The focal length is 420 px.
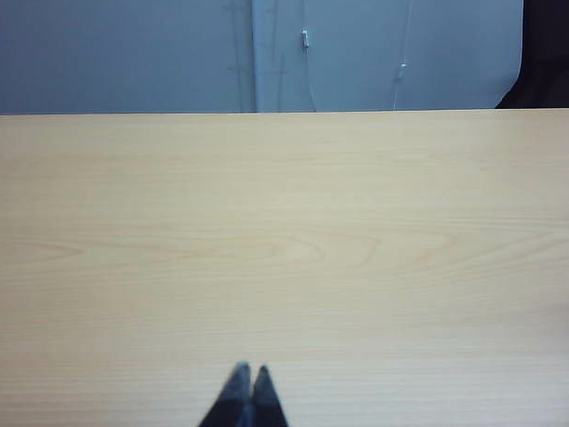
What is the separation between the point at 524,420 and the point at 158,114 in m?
0.670

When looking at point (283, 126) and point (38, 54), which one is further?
point (38, 54)

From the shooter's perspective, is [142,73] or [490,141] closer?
[490,141]

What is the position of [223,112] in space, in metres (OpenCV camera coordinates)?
(-0.308, -0.514, 2.148)

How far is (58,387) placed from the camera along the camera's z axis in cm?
27.5

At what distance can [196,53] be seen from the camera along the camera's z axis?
1.995 metres

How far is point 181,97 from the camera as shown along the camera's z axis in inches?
82.51

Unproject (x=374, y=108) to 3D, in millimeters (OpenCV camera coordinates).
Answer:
(458, -537, 2145)

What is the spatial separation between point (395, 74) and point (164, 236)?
1898 mm

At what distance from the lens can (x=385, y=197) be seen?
0.474m

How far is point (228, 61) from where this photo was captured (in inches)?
79.60

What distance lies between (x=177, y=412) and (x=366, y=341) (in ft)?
0.435

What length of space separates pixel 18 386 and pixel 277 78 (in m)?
1.960

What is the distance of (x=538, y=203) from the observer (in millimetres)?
458

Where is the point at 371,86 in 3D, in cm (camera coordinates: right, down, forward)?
(43.2, -62.8, 208.7)

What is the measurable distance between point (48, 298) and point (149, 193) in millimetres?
174

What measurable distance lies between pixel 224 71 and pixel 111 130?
148.6 centimetres

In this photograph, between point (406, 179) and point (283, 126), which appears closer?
point (406, 179)

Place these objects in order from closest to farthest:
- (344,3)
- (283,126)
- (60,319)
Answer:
(60,319) < (283,126) < (344,3)

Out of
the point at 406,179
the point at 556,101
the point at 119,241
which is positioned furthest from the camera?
the point at 556,101

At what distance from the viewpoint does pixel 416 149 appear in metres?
0.588

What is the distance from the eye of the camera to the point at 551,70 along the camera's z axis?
60.95 inches

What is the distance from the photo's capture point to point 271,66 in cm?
204.1
